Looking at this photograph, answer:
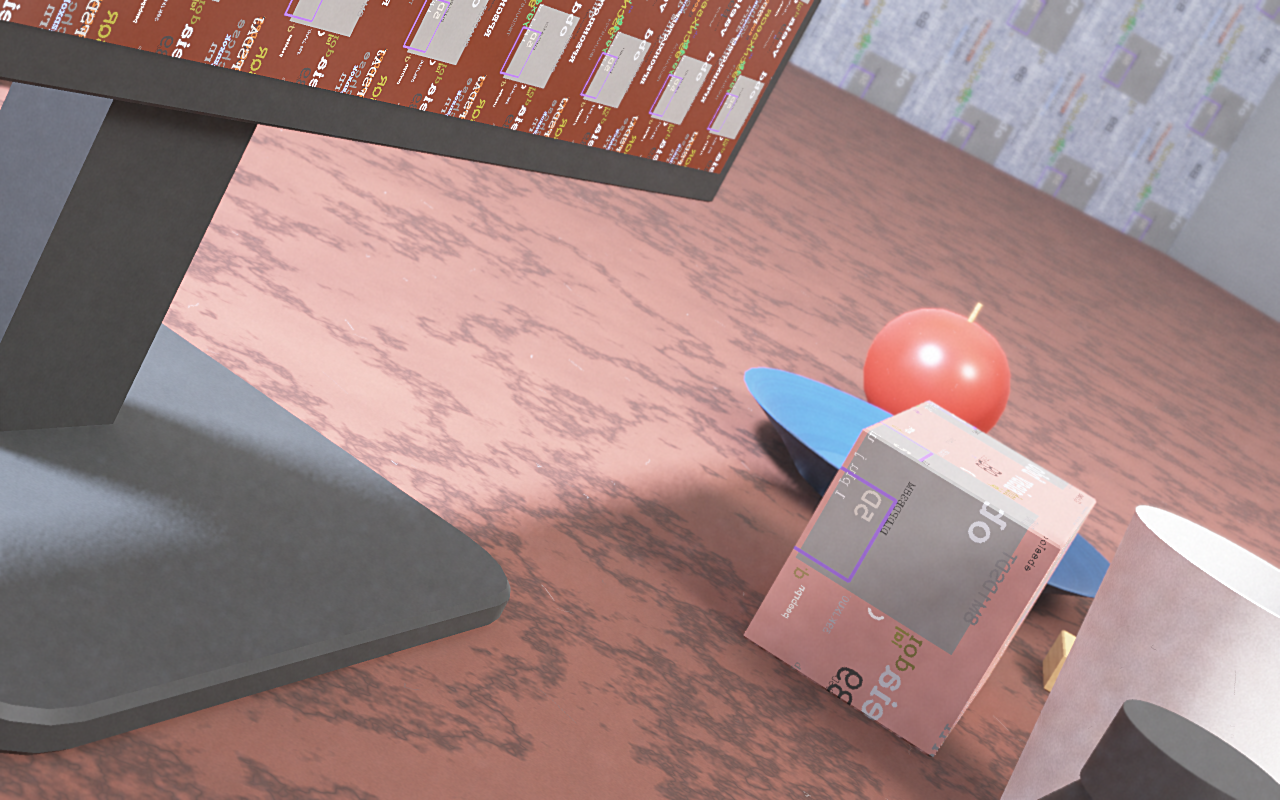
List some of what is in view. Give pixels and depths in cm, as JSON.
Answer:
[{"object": "box", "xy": [918, 571], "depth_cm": 60.3}]

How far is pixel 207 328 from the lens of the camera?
636 mm

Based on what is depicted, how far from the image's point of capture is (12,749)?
1.164 feet

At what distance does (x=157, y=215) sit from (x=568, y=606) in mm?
172

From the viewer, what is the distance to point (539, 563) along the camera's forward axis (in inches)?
23.24

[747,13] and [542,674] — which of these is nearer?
[542,674]

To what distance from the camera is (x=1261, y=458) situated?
1838 millimetres

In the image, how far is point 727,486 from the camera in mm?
781

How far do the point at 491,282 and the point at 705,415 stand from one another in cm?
11.5

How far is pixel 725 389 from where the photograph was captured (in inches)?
37.12

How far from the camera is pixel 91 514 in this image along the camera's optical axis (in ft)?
1.446

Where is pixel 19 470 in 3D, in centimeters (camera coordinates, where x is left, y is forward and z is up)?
(13.6, 44.3, -1.5)

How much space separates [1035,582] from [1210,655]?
8.2 centimetres

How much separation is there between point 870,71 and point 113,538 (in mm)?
4183

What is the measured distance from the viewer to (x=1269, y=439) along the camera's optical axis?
203.9 centimetres

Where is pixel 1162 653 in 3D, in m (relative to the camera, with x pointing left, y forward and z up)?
(-0.135, 0.524, -0.066)

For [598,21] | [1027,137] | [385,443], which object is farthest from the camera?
[1027,137]
